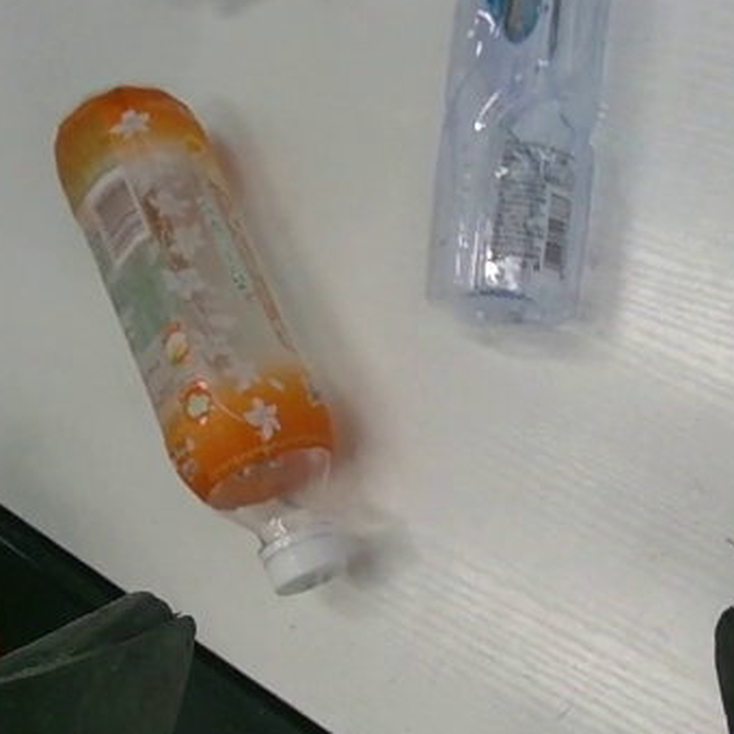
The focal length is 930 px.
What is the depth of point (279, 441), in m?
0.345
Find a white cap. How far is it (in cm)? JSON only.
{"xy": [307, 555], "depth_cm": 34.8}
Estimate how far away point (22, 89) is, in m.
0.482
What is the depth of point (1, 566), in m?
0.464
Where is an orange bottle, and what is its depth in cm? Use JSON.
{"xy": [238, 400], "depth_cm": 34.3}
